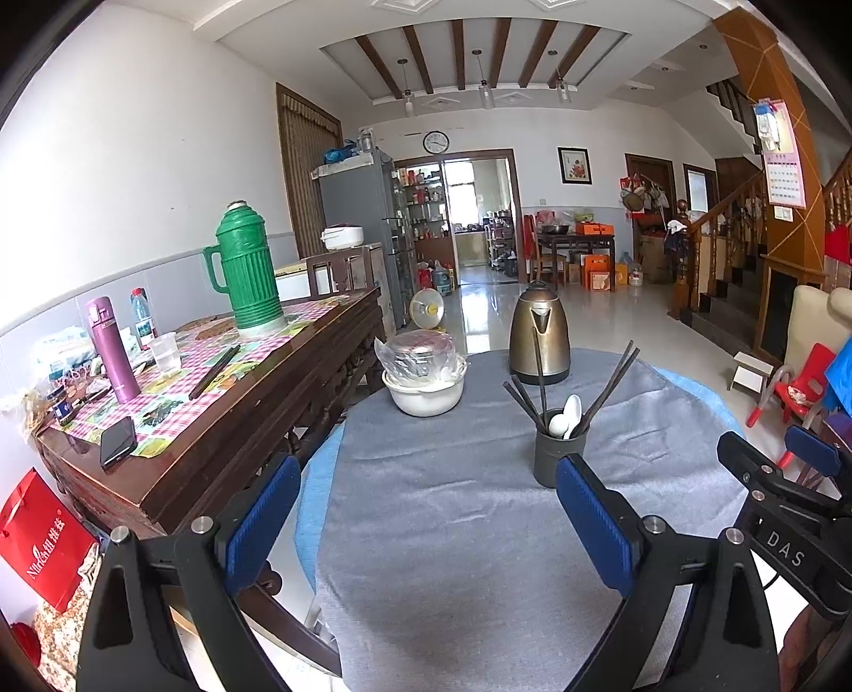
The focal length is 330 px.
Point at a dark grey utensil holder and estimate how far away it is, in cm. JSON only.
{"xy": [551, 450], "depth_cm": 42.7}
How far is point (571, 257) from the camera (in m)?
4.08
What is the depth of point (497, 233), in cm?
462.8
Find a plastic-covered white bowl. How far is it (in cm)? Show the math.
Position in the image: (430, 402)
Edges: (391, 394), (461, 391)
Apparent span = sqrt((461 - 391)^2 + (394 - 391)^2) = 70 px
Real span: about 14.7 cm
Depth = focal length * real span / apparent span = 330 * 14.7 / 70 = 69.3 cm
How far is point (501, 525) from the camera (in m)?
0.41
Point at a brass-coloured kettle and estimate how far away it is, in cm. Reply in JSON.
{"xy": [539, 311], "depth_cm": 68.7}
